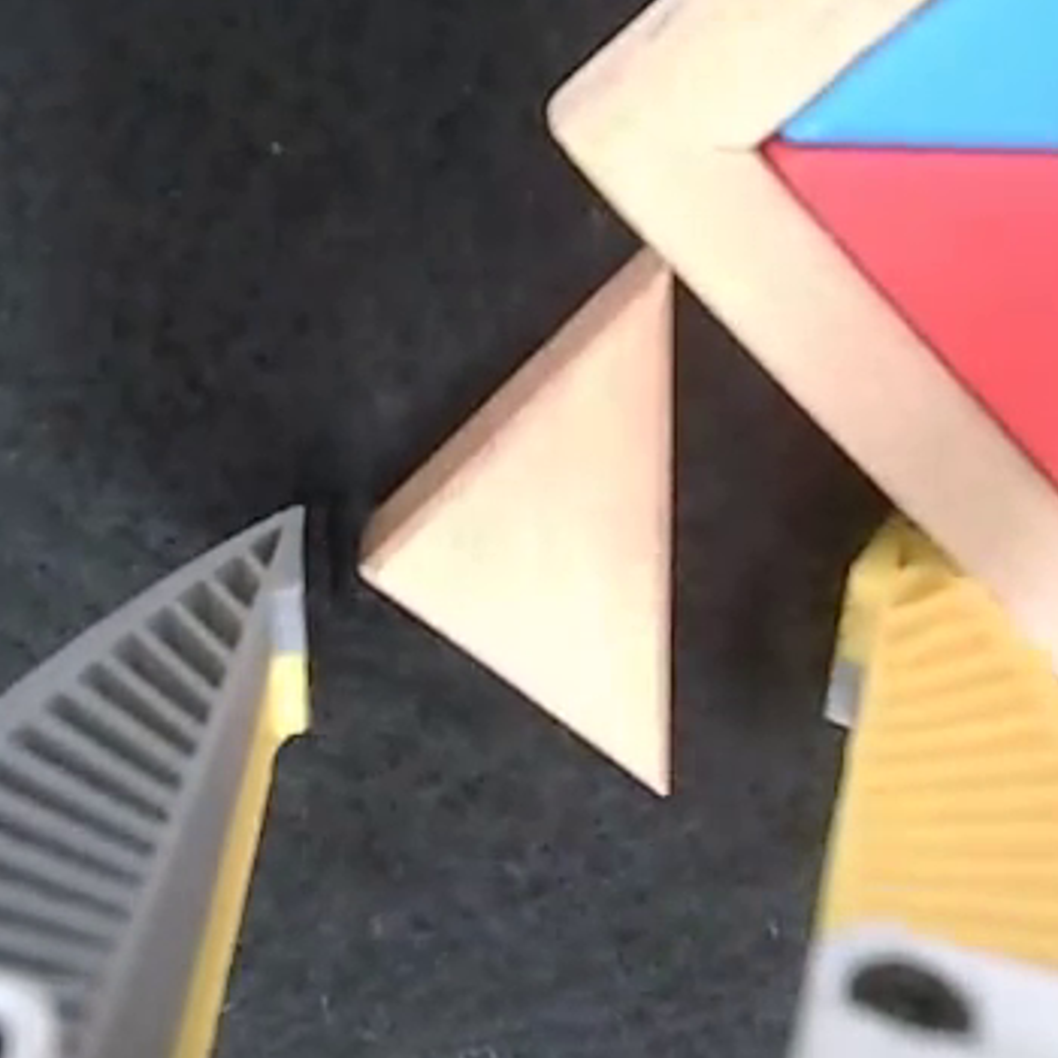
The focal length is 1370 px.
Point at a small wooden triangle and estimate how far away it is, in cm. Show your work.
Pixel: (560, 545)
Opposite edges: (370, 521), (669, 521)
Apparent size = 669 - 370 = 299 px
Real size ≈ 2.4 cm
Depth = focal length * real size / apparent size = 1370 * 2.4 / 299 = 11.0 cm
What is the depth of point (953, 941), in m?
0.077
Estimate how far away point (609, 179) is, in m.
0.095
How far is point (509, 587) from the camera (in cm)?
11.2
